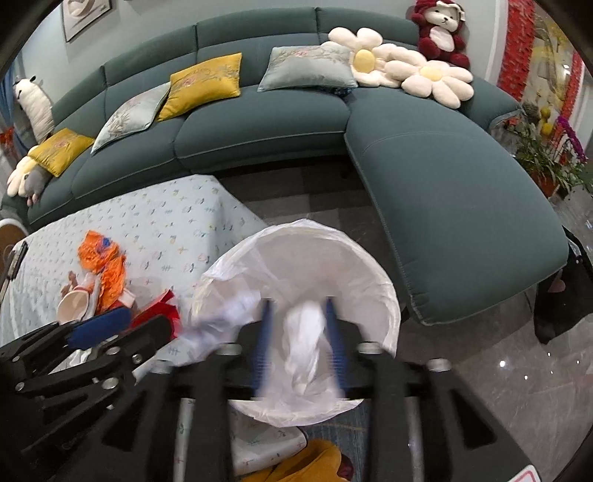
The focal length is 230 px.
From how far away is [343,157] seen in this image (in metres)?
1.12

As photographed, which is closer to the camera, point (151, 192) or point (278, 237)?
point (278, 237)

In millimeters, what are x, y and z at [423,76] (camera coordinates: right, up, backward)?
(664, 914, -821)

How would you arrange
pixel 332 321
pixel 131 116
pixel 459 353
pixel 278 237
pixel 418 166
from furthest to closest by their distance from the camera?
pixel 131 116, pixel 459 353, pixel 418 166, pixel 278 237, pixel 332 321

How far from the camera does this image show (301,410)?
7.83 inches

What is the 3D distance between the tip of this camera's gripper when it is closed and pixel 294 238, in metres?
0.21

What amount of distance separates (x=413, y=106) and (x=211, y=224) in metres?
0.93

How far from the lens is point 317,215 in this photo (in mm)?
980

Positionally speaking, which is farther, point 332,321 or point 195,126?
point 195,126

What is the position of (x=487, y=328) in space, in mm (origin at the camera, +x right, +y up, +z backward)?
(732, -307, -622)

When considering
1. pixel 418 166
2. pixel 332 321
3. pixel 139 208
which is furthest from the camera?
pixel 418 166

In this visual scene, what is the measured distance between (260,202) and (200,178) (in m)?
0.58

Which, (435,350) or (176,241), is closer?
(176,241)

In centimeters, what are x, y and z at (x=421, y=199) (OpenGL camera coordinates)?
(28.3, 11.4, -46.6)

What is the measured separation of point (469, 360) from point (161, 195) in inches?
41.73

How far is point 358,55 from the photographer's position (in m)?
0.91

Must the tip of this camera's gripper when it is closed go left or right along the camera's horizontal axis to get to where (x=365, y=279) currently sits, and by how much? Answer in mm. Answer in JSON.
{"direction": "right", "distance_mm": 94}

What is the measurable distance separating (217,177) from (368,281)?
108.1cm

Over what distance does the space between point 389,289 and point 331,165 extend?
1.02 meters

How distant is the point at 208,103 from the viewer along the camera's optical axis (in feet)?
2.76

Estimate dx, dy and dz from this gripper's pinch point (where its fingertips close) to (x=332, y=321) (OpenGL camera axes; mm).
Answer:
(15, 2, 25)

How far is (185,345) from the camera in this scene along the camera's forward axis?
260 millimetres

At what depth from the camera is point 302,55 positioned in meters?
0.78

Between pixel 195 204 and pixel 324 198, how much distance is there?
713 mm

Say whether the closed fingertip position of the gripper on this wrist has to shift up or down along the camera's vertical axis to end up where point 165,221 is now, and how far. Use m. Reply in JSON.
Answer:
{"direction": "up", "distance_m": 0.089}

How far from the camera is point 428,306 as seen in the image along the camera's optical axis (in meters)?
0.39

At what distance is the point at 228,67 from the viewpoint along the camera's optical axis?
84.7 centimetres
